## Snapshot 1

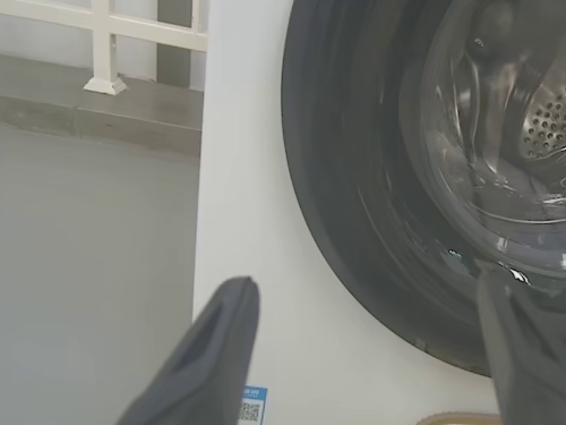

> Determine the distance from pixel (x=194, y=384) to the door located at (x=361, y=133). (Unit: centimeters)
~33.7 cm
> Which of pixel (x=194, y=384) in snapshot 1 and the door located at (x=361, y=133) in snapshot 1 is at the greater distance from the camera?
The farther one is the door located at (x=361, y=133) in snapshot 1.
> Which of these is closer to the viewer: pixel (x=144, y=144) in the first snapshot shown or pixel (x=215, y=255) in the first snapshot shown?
Pixel (x=215, y=255) in the first snapshot shown is closer to the camera.
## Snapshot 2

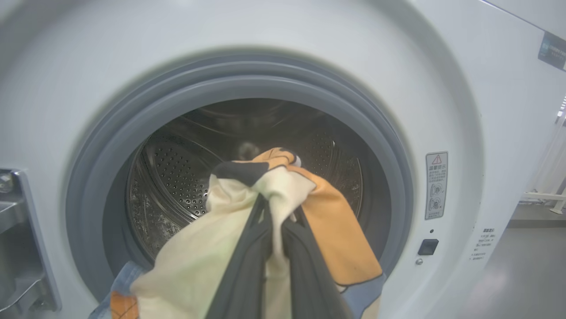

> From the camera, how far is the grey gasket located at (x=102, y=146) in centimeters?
Approximately 15.0 cm.
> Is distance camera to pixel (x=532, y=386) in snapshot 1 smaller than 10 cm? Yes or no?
yes
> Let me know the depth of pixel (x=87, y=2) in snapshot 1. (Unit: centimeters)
130.7 cm.
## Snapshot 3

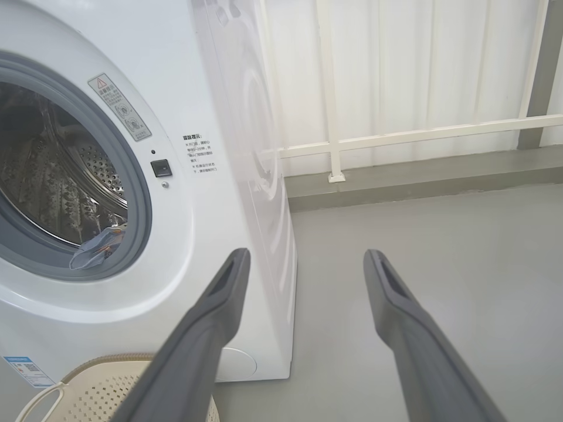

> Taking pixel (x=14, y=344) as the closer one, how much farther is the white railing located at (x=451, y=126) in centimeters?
About 63.5 cm further away.
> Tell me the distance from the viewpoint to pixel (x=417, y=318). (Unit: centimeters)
Somewhere near 7.3 cm.
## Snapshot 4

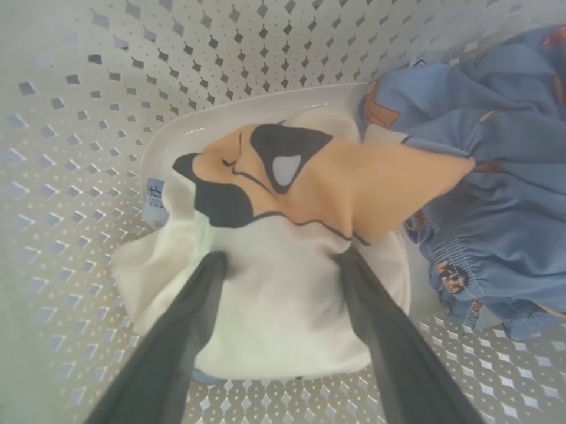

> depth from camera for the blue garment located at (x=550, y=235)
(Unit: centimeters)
Maybe 10.8 cm.
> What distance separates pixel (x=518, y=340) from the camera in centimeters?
About 15.8 cm from the camera.
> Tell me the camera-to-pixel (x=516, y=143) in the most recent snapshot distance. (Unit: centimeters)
Pixel (x=516, y=143) in the most recent snapshot sits about 11.5 cm away.
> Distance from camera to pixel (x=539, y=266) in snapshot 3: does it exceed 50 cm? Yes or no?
yes
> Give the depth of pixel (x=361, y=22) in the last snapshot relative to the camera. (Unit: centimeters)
Roughly 15.6 cm.
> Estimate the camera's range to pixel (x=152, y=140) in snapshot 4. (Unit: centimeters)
The camera is 18.3 cm from pixel (x=152, y=140) in snapshot 4.
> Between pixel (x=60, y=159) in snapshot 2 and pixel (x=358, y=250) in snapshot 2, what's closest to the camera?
Should be pixel (x=358, y=250) in snapshot 2.
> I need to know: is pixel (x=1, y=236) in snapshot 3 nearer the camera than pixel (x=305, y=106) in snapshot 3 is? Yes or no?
yes
